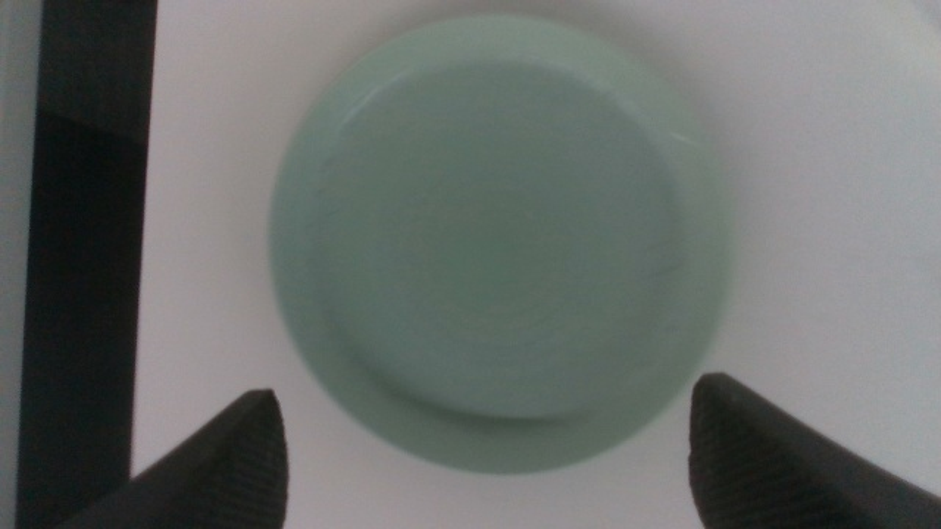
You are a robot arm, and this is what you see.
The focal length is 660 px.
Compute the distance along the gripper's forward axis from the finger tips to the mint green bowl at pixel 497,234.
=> 16.7 centimetres
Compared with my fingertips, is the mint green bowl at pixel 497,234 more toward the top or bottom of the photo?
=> top
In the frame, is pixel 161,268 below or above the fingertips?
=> above
